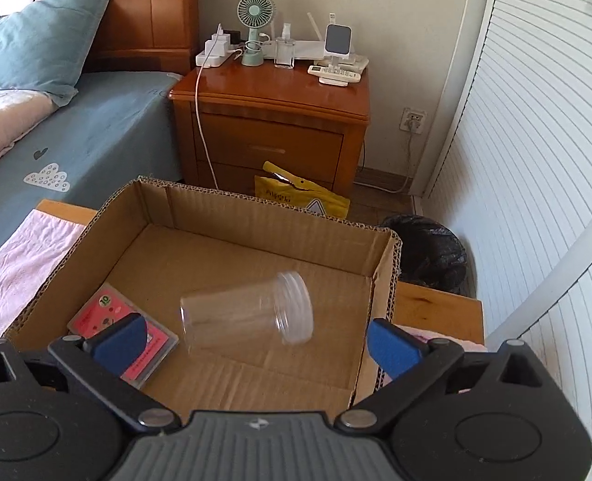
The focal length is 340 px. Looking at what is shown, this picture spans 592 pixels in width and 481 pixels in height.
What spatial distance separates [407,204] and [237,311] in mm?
1141

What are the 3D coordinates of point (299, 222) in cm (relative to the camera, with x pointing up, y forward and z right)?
(1.5, 29.3, 0.3)

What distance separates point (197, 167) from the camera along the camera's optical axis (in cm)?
89.8

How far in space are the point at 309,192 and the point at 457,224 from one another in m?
0.46

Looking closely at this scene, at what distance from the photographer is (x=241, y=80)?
781 millimetres

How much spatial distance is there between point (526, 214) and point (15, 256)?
0.83 meters

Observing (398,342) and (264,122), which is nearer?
(398,342)

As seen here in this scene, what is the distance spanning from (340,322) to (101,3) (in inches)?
40.92

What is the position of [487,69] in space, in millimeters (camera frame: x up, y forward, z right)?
(474, 773, 556)

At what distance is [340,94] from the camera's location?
0.78 meters

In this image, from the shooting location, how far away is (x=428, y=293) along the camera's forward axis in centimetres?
33.6

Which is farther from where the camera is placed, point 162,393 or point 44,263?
point 44,263

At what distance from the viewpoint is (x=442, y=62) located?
0.93 meters

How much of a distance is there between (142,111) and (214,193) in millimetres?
562

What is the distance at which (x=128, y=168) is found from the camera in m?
0.68

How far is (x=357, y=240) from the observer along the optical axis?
0.29 m

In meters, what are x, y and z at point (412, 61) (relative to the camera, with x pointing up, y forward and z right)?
(0.568, 0.953, 0.387)

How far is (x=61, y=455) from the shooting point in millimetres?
37

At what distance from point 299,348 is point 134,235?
0.649 ft

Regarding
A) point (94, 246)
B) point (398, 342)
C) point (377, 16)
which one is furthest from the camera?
point (377, 16)

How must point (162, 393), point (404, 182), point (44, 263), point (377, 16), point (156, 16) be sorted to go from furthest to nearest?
point (404, 182)
point (377, 16)
point (156, 16)
point (44, 263)
point (162, 393)

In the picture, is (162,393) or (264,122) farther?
(264,122)

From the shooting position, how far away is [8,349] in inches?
2.50
